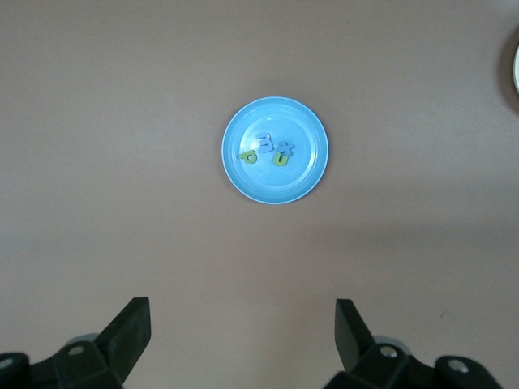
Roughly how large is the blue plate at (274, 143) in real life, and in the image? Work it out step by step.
Actual span ≈ 20.0 cm
Edge pixels: (274, 96), (274, 203)
Span in pixels = 203 − 96 = 107 px
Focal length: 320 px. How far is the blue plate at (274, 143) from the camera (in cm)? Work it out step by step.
Depth = focal length × actual span ÷ span in pixels = 320 × 20.0 ÷ 107 = 59.8 cm
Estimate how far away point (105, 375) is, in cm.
8.6
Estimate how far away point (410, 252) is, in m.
0.623
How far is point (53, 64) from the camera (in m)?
0.612
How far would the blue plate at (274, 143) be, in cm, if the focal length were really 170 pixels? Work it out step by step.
Depth = focal length × actual span ÷ span in pixels = 170 × 20.0 ÷ 107 = 31.8 cm
